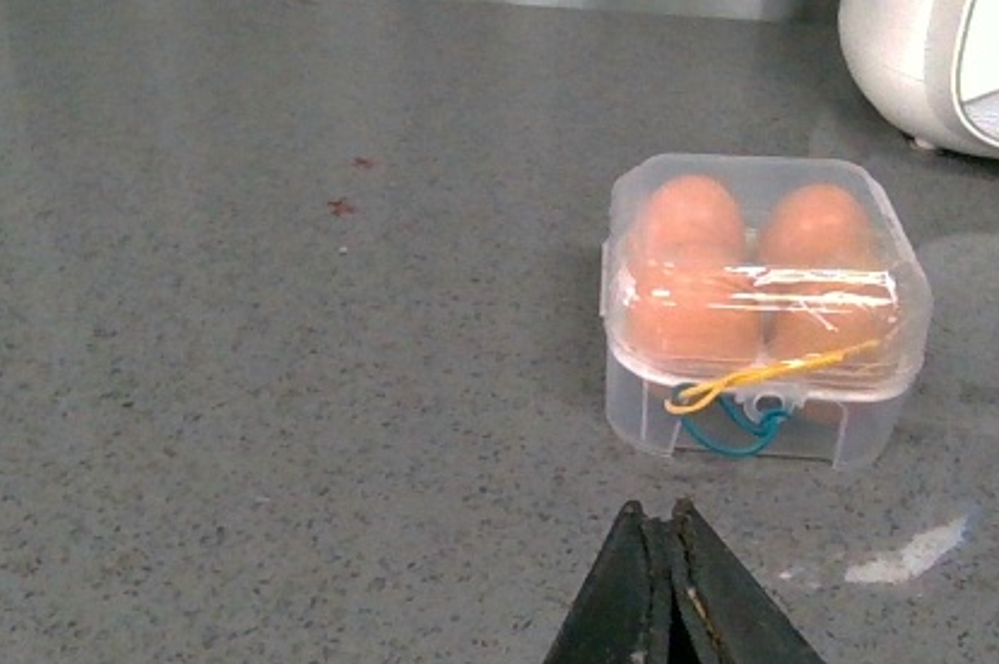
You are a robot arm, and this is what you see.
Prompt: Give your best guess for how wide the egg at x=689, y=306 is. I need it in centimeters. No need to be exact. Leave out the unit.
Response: 4

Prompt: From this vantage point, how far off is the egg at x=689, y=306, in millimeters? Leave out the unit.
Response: 287

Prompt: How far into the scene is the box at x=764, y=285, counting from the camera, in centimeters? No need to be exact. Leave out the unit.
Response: 29

